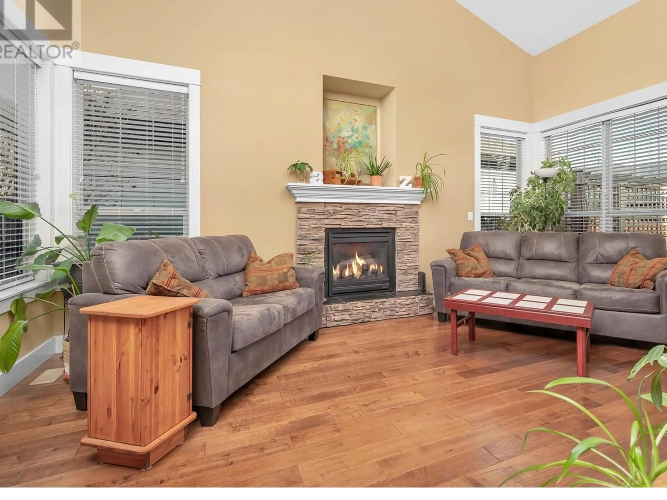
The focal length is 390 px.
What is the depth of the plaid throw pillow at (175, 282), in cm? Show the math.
Opposite edges: (146, 294), (209, 294)
Actual size ≈ 36.5 cm
Size in the image = 209 − 146 = 63 px
Depth = focal length × actual size / size in the image = 390 × 36.5 / 63 = 226.0 cm
